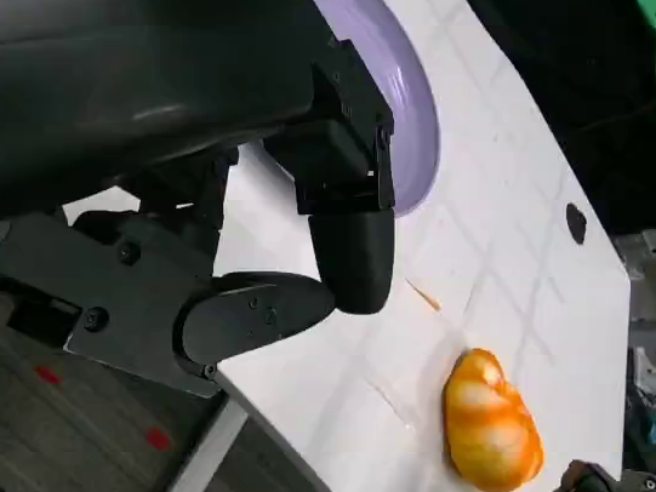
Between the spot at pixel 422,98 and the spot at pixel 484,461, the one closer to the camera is the spot at pixel 484,461.
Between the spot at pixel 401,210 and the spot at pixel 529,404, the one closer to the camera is the spot at pixel 401,210.
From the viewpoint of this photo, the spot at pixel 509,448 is 0.344m away.
